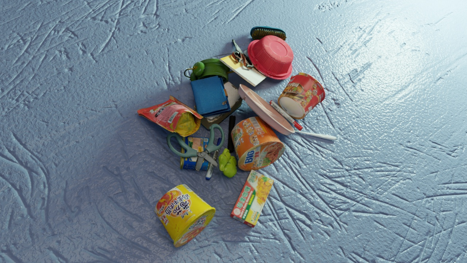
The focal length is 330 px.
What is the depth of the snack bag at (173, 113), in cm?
101.2
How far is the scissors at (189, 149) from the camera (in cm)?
98.8
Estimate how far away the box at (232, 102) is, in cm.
110.8
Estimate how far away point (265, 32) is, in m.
1.288
